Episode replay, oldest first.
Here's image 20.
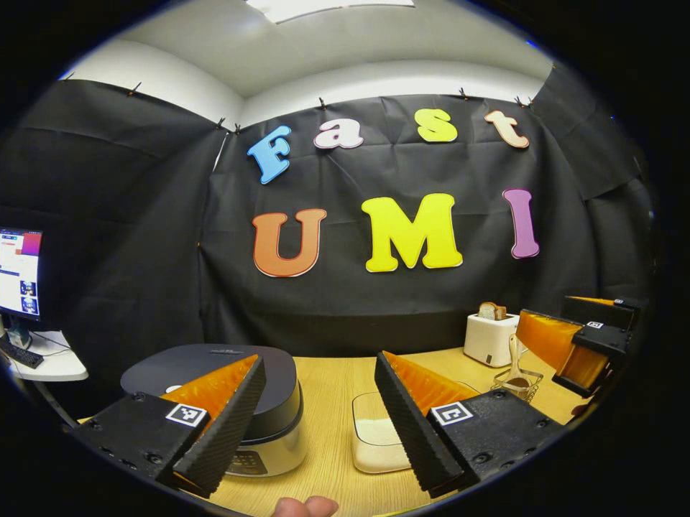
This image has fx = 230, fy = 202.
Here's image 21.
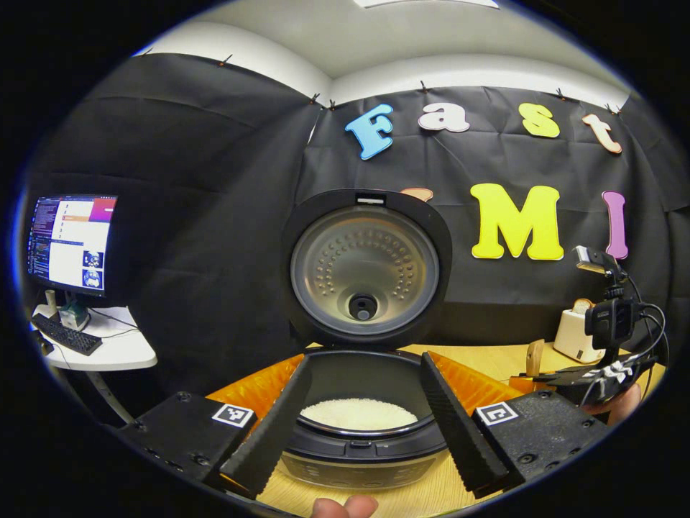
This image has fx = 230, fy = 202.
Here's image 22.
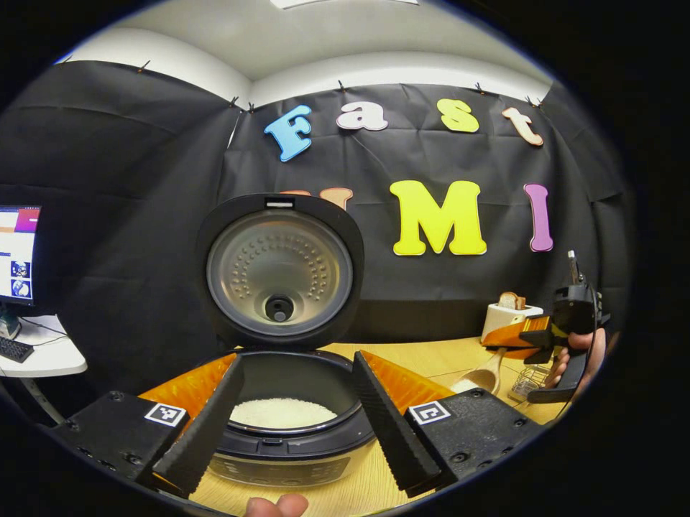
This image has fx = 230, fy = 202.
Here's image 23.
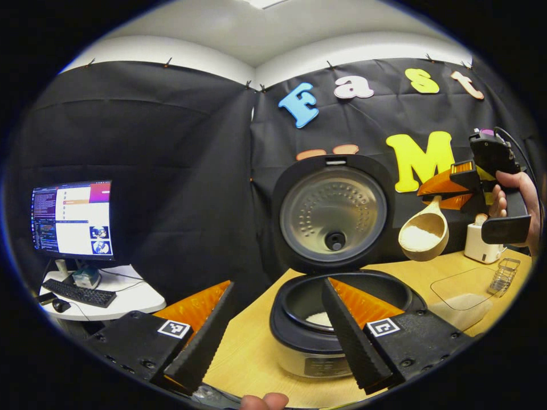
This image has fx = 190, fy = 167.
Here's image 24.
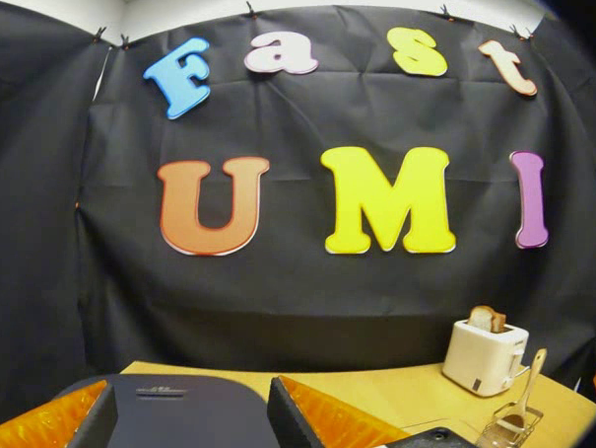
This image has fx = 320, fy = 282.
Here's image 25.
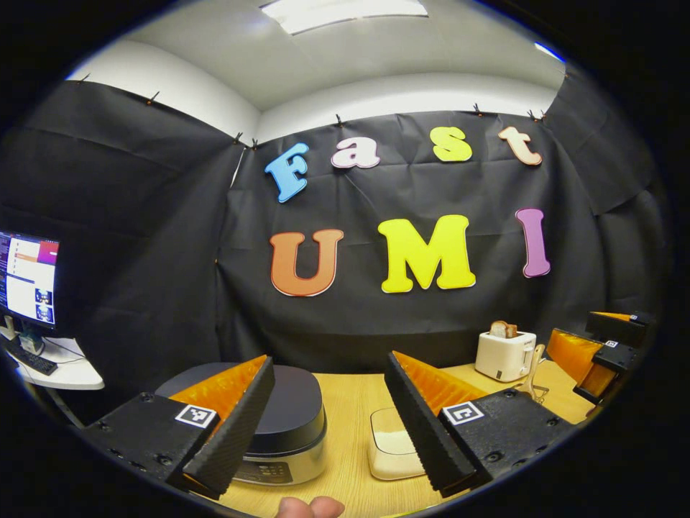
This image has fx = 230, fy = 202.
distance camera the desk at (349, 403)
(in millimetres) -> 501 millimeters.
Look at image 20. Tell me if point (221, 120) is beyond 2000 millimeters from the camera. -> No.
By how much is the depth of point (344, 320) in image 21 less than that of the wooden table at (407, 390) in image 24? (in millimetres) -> 269 millimeters.
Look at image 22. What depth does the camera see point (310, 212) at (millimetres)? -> 256 millimeters.
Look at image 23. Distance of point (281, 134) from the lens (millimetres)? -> 1020 millimeters.
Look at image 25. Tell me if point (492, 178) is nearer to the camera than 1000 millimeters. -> Yes.
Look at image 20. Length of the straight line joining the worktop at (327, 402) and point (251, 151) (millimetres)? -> 1249 millimeters.
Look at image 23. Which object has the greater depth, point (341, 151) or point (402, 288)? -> Point (341, 151).
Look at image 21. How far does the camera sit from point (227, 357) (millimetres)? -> 770 millimeters.
